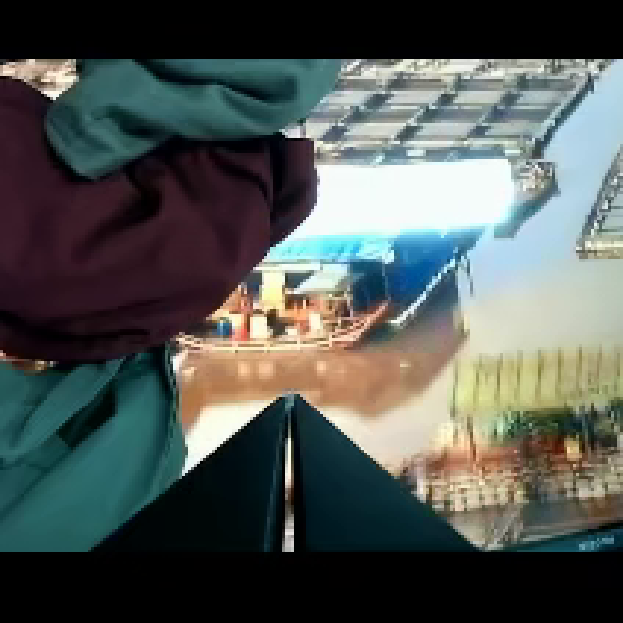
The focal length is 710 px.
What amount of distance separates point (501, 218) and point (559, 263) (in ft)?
0.18

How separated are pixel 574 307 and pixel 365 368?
0.531 feet

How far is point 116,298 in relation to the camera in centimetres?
35.6

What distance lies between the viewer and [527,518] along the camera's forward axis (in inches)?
20.00

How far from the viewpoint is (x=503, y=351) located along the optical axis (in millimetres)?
503

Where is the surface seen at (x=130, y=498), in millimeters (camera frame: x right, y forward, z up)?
(-102, 396, -106)

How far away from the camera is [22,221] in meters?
0.34

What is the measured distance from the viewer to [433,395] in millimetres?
490

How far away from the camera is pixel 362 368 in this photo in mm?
478

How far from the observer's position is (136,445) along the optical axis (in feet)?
1.30

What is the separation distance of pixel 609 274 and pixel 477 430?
0.15 meters

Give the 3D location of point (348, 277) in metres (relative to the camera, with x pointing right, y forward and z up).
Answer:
(0.025, 0.476, 0.023)

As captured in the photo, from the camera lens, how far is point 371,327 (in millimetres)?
480

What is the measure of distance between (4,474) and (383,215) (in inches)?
11.08

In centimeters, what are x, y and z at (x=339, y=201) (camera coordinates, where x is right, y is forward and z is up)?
(1.8, 46.5, 7.2)

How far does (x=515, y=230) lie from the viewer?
1.637ft

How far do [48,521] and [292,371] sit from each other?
0.570 feet

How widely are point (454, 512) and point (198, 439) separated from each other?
0.614 ft
